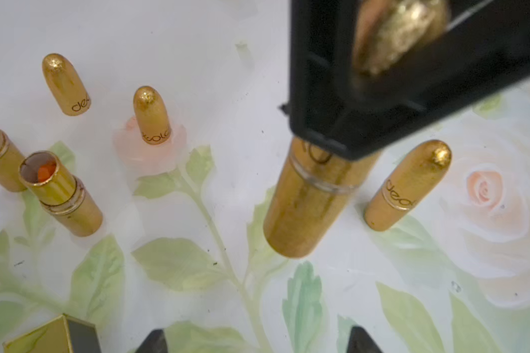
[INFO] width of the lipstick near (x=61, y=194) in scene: 2.1 cm
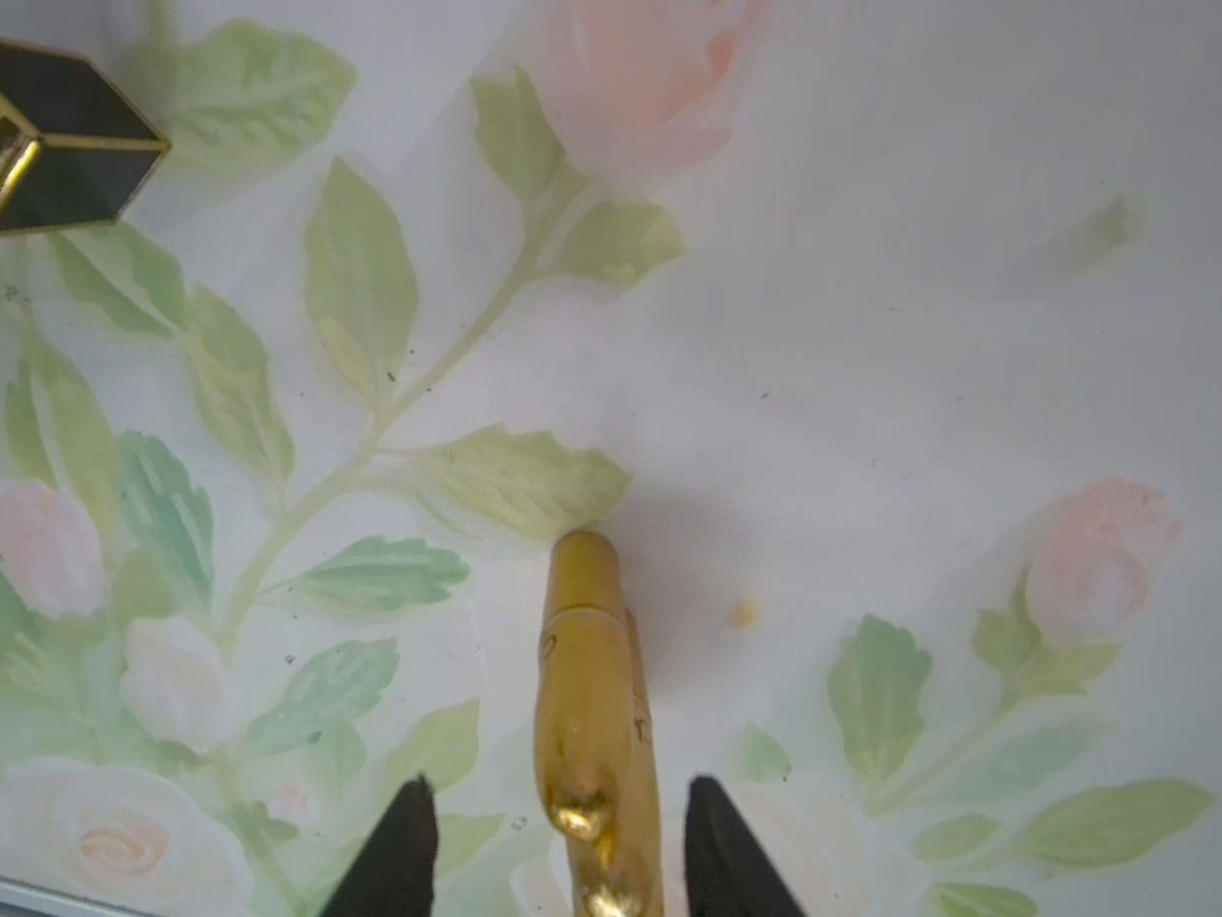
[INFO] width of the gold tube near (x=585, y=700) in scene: 1.7 cm
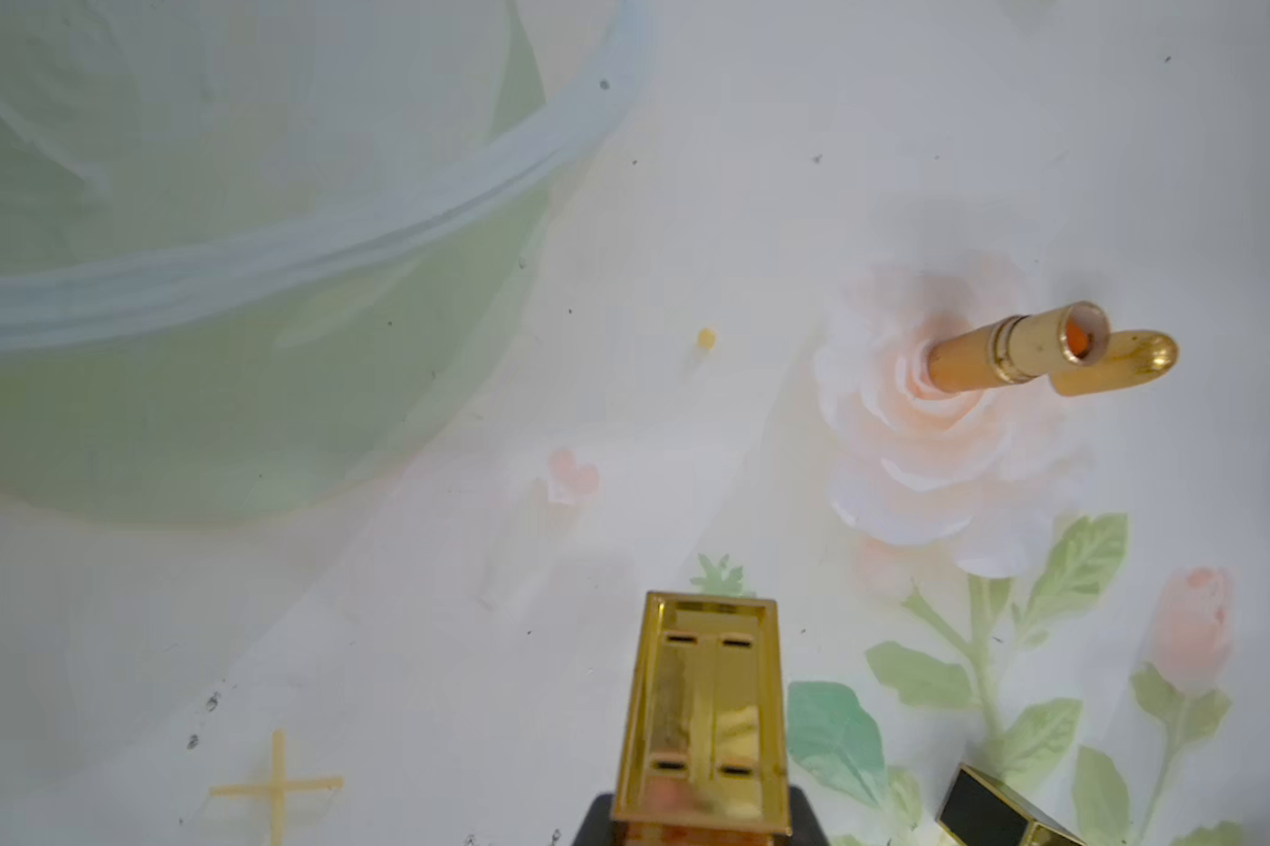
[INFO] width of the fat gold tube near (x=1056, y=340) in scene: 1.8 cm
